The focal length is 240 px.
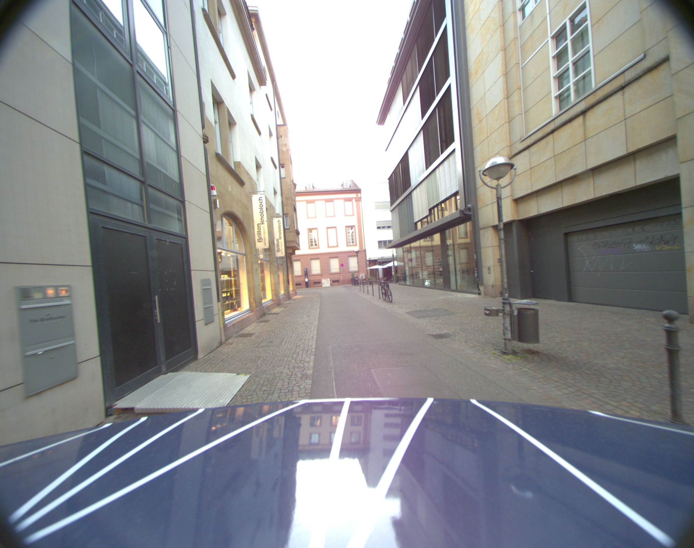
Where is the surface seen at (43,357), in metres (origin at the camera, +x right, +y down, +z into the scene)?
(-2.81, 0.74, 2.24)

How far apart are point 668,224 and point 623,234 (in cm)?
86

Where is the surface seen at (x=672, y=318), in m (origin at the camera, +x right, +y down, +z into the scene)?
(7.54, 0.97, 5.66)

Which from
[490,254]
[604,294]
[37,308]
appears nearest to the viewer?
[37,308]

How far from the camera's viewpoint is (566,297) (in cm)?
810

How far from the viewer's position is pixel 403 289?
20.0m

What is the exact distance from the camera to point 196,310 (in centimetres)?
490

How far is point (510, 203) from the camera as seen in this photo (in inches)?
363

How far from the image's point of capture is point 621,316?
20.8ft

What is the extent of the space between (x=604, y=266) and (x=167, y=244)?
10.9m

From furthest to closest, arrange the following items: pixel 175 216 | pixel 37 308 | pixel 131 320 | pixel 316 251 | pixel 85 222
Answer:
pixel 316 251 > pixel 175 216 > pixel 131 320 > pixel 85 222 > pixel 37 308

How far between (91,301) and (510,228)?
12002mm

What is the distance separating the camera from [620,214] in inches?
254

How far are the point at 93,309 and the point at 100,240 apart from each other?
2.70 feet

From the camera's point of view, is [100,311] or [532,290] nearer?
[100,311]

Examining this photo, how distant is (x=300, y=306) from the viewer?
13.7 metres

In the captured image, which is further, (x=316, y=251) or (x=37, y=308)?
(x=316, y=251)

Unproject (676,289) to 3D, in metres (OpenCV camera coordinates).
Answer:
(7.57, 0.29, 5.62)

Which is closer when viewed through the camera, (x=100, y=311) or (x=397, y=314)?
(x=100, y=311)

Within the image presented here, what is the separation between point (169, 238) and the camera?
14.8ft

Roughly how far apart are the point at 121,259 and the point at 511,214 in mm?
11194

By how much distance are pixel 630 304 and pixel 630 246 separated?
1.55 meters

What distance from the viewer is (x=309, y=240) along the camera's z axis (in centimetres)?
3483
